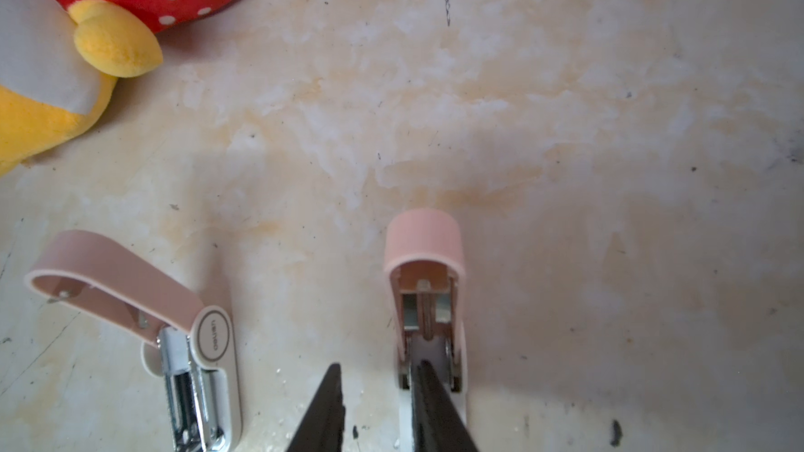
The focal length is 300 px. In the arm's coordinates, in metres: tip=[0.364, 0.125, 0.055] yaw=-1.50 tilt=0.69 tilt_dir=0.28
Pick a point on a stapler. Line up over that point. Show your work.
Stapler: pixel (424, 303)
Spot straight below the gripper: (389, 351)
Offset right in the image ≈ 0.017 m
Offset up in the image ≈ 0.022 m
Image right, in the arm's axes = (cos(yaw), sin(yaw)) = (cos(-1.50), sin(-1.50)) = (0.071, -0.997)
Image up, in the arm's axes = (-sin(yaw), cos(yaw)) = (0.997, 0.071)
Move = offset right × image right + offset up × image up = 0.017 × (0.071, -0.997) + 0.022 × (0.997, 0.071) = (0.023, -0.015) m
Goal = tip + move = (0.364, 0.125) + (0.023, -0.015) = (0.387, 0.110) m
Distance to move = √(0.023² + (-0.015)²) = 0.027 m
Lined up to begin with (within 0.02 m)? 0.027 ≥ 0.02, so no
